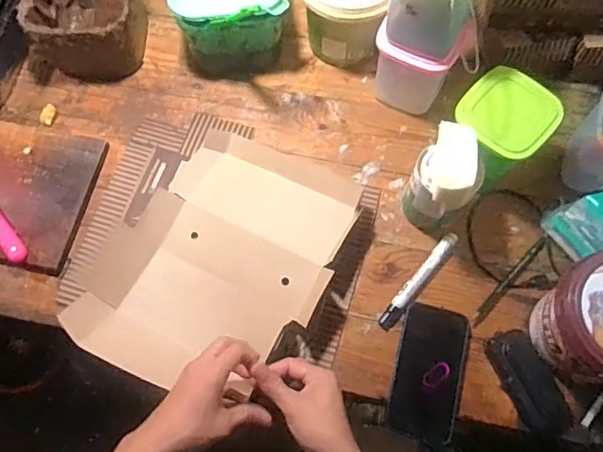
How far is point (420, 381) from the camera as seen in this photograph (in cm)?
62.3

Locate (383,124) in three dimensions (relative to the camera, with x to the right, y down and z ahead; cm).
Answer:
(11.6, -14.4, 75.0)

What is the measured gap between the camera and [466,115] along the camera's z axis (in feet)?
2.001

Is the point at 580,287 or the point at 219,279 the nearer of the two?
the point at 580,287

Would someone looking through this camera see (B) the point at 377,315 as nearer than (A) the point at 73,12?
Yes

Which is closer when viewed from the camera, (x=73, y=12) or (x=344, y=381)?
(x=344, y=381)

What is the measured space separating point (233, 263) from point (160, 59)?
1.159ft

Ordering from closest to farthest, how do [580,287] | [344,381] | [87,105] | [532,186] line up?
[580,287] < [344,381] < [532,186] < [87,105]

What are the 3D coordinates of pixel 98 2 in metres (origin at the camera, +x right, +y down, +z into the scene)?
(-0.304, -0.336, 0.779)

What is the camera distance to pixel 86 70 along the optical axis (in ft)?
2.506

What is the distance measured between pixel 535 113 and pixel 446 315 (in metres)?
0.254

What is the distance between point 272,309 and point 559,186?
1.314 feet

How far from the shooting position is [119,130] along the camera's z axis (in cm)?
75.3

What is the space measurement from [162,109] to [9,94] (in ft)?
0.782

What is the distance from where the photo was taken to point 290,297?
63.3cm

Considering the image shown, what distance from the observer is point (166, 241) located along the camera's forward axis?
0.675m

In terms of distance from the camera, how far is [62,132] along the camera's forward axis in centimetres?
74.7

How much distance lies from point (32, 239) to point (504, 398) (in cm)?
61.2

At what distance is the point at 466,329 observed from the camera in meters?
0.633

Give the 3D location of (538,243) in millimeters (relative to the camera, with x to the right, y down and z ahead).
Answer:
(300, 23, 680)

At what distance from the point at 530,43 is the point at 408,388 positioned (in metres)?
0.486

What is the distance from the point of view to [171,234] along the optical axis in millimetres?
678

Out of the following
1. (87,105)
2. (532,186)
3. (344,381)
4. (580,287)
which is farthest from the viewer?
(87,105)
